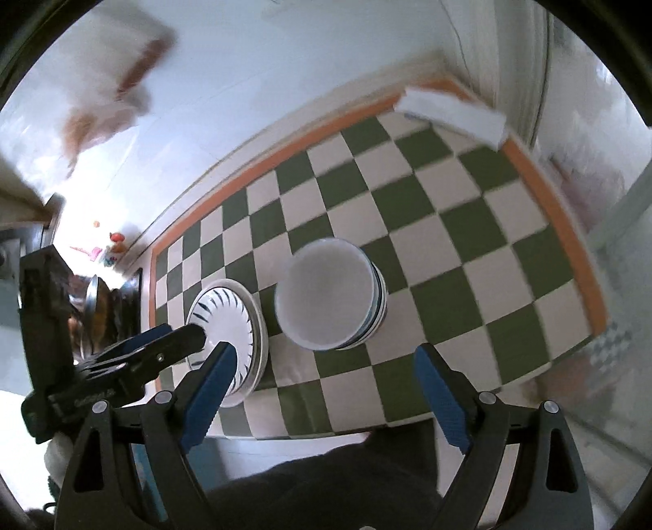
**which one closer to camera, pixel (367, 65) or pixel (158, 330)?**
Out of pixel (367, 65) and pixel (158, 330), closest to the camera is pixel (158, 330).

**Pixel (243, 328) is how far from the camera? A rough figure will do.**
Relative to the camera, pixel (243, 328) sits at a depth of 372 mm.

**From this vantage point, how far off is pixel (450, 196)? A rough figure will do.**
By my estimate, pixel (450, 196) is 315 mm from the camera.

**Does pixel (305, 338) or pixel (298, 426) sit farther from the camera?**
Of pixel (305, 338) and pixel (298, 426), the more remote from the camera is pixel (298, 426).

**How far back from the lens is pixel (452, 160)? A rough figure will do.**
Looking through the camera, pixel (452, 160) is about 322 mm away.

